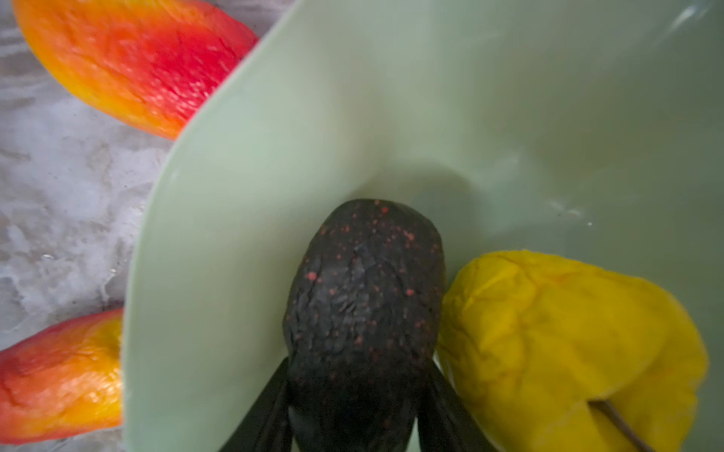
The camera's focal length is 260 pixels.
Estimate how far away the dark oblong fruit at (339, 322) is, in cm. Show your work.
Actual size ≈ 4.3 cm
Endpoints: (285, 313), (436, 340)
Size in pixels = √((436 − 285)² + (340 − 313)²) = 153 px
Depth = focal length × actual size / size in pixels = 260 × 4.3 / 153 = 7.3 cm
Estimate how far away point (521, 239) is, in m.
0.119
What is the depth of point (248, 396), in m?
0.079
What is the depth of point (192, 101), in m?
0.076
